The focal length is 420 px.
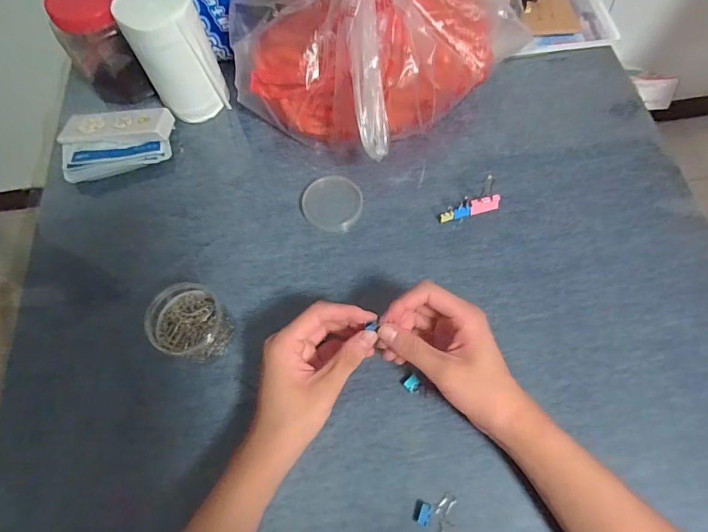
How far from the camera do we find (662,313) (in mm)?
422

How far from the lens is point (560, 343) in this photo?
0.411 meters

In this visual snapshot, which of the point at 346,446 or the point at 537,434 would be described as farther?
the point at 346,446

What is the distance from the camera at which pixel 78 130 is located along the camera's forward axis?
52.1 cm

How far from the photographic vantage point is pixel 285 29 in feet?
1.553

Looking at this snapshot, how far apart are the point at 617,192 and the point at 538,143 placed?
106 mm

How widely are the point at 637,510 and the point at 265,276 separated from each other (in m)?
0.372

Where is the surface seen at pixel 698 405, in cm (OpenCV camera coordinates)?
(30.9, 12.5, 37.7)

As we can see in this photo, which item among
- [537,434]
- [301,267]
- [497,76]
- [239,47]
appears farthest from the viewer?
[497,76]

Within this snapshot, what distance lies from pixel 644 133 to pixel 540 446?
41.3 cm

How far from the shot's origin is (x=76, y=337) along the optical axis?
42.6cm

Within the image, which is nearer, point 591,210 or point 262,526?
point 262,526

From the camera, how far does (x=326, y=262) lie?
17.93 inches

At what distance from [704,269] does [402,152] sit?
34.4 cm

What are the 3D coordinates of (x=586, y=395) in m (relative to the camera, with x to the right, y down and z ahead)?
(0.213, 0.118, 0.387)

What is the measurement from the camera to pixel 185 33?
462 mm

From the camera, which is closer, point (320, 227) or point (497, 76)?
point (320, 227)

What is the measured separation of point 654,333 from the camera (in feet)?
1.352

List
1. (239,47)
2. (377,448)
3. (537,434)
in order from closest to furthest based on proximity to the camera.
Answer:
(537,434) < (377,448) < (239,47)

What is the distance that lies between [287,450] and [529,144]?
0.437m

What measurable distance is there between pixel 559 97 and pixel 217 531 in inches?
23.72

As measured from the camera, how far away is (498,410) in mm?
331

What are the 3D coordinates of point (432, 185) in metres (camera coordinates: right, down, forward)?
(0.092, -0.095, 0.494)
